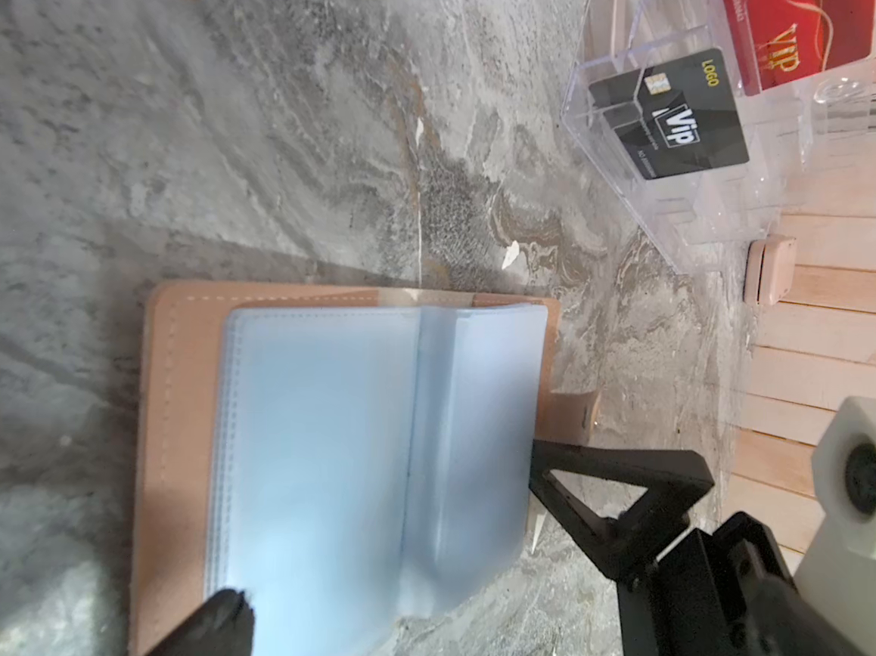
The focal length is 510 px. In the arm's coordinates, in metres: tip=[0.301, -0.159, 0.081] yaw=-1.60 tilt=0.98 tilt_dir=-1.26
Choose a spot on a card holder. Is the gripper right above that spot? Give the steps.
Card holder: at (333, 450)
Going straight down, the gripper lands at: (319, 508)
Error right in the picture ≈ 0.006 m
Error up in the picture ≈ 0.012 m
Picture right, in the arm's axes = (cos(yaw), sin(yaw)) = (cos(-1.60), sin(-1.60)) = (-0.029, -1.000)
Picture up, in the arm's axes = (-sin(yaw), cos(yaw)) = (1.000, -0.029)
Move = error right · picture right + error up · picture up = 0.006 · (-0.029, -1.000) + 0.012 · (1.000, -0.029) = (0.012, -0.006) m
Target = tip + move = (0.301, -0.159) + (0.012, -0.006) = (0.313, -0.165) m
Distance to move = √(0.012² + (-0.006)²) = 0.013 m
Lined up (within 0.02 m)? 0.013 < 0.02, so yes
